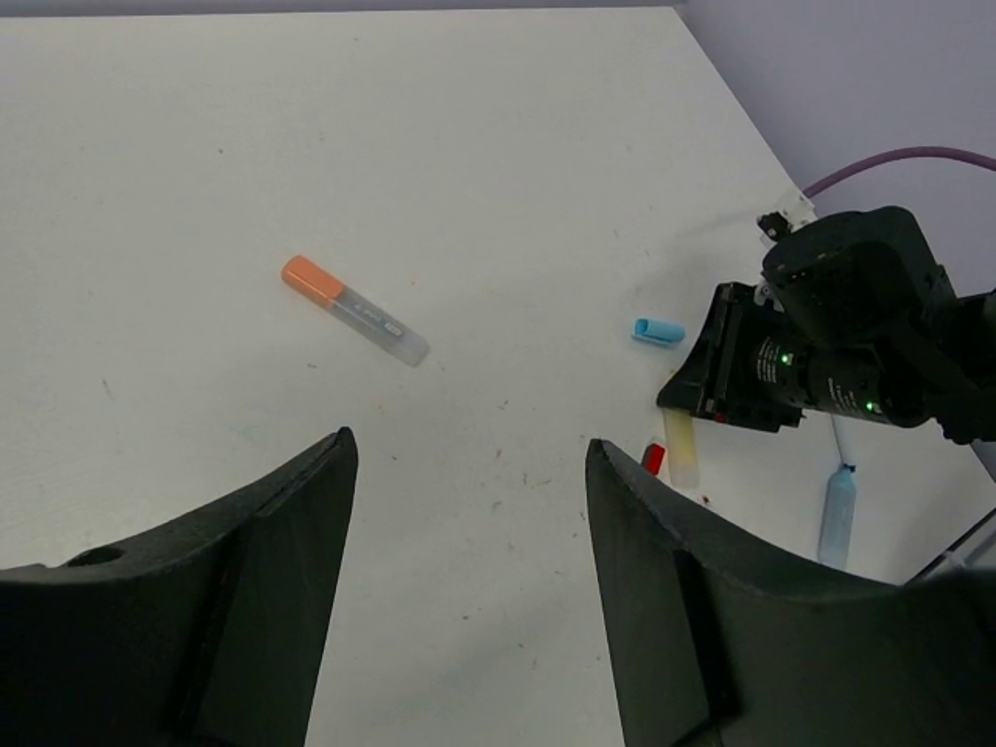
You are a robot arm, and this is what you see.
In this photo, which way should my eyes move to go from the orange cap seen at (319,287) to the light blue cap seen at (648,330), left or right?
Right.
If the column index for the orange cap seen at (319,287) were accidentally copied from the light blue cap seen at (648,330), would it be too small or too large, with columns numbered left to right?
Too large.
